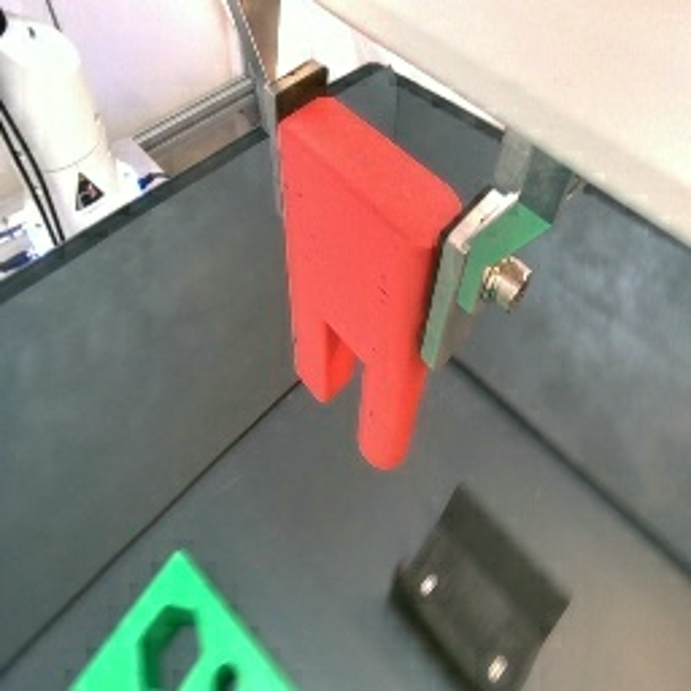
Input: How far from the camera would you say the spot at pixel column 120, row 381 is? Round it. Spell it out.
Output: forty-two centimetres
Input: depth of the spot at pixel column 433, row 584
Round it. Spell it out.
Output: forty centimetres
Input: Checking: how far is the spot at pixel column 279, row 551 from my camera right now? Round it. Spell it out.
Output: forty-three centimetres
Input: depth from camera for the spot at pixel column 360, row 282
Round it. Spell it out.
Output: fourteen centimetres
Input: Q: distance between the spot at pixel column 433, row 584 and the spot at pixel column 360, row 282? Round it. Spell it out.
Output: thirty-three centimetres
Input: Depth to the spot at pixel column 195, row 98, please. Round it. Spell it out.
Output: ninety-six centimetres
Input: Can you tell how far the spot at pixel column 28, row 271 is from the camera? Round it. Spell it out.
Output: forty centimetres
